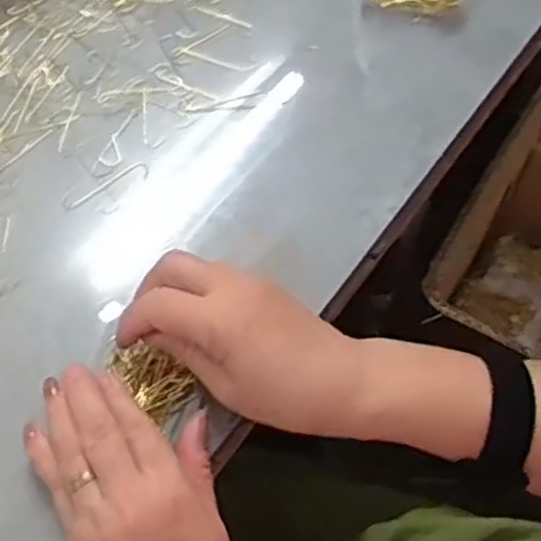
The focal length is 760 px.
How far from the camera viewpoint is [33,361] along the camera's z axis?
442 mm

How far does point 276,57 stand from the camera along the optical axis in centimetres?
56.4

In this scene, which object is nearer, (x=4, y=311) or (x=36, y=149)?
(x=4, y=311)

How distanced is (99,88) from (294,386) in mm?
292

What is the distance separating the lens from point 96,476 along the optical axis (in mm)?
368

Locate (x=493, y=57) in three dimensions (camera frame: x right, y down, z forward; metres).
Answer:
(0.164, -0.158, 0.576)

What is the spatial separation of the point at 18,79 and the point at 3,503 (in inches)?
12.44

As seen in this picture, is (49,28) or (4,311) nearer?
(4,311)

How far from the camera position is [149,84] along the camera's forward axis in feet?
1.816

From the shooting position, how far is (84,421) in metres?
0.378

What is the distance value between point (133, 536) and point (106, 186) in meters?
0.244

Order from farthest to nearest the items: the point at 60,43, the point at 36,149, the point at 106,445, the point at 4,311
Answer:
the point at 60,43 → the point at 36,149 → the point at 4,311 → the point at 106,445

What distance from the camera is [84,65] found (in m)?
0.563

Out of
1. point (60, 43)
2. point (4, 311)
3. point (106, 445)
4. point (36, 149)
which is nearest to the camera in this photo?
point (106, 445)

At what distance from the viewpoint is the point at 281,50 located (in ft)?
1.865

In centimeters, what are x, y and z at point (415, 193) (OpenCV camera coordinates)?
(9.6, -5.2, 51.7)

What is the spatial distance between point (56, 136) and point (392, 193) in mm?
237

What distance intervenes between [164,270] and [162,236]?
0.091 metres

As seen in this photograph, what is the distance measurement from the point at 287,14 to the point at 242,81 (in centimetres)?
7.9

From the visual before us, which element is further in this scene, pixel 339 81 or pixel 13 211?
pixel 339 81

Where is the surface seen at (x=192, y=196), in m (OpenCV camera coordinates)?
(-0.052, -0.049, 0.501)

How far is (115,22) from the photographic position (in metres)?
0.590

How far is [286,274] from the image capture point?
1.556ft
